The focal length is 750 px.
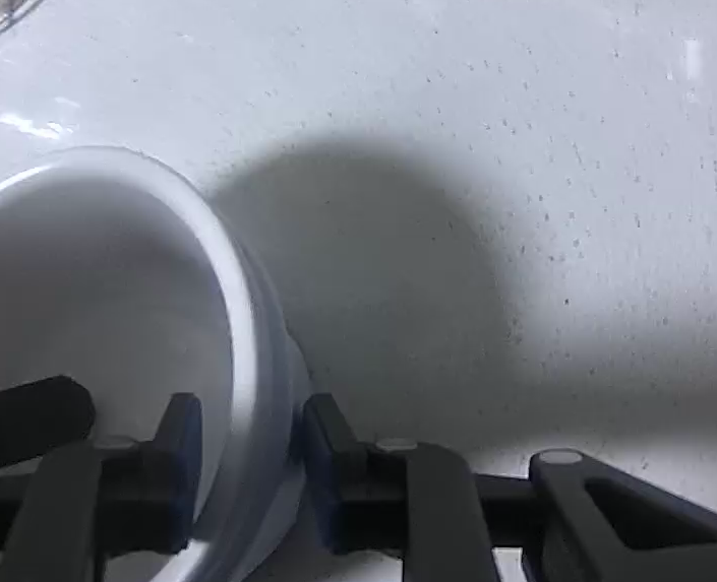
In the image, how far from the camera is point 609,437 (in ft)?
0.55

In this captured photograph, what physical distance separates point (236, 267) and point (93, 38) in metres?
0.20

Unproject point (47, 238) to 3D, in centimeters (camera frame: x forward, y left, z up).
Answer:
(17.0, 7.5, 1.2)

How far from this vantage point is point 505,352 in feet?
0.60

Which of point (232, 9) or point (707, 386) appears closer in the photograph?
point (707, 386)

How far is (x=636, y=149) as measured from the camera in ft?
0.61

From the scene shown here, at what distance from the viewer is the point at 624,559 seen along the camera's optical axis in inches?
2.71

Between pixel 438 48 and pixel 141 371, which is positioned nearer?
pixel 141 371

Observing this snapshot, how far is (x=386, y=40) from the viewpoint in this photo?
224mm

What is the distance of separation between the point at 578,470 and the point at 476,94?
0.14 m

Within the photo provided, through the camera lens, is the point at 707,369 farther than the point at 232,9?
No

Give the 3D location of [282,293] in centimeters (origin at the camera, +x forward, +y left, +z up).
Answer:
(21.1, 2.1, -0.1)

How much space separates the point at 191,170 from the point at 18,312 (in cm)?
8.1

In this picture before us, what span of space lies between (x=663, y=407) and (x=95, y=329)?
0.471ft

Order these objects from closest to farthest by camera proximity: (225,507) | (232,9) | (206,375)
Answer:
1. (225,507)
2. (206,375)
3. (232,9)

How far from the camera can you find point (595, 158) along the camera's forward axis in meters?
0.19

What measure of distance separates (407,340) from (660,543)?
0.391ft

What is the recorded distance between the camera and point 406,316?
19.6 cm

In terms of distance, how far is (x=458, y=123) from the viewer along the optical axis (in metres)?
0.21

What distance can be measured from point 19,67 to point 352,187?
0.18 m

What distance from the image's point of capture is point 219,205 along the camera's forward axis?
0.23 meters

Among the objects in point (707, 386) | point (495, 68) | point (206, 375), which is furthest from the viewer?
point (495, 68)

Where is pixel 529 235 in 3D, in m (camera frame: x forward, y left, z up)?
(0.191, -0.044, 0.014)
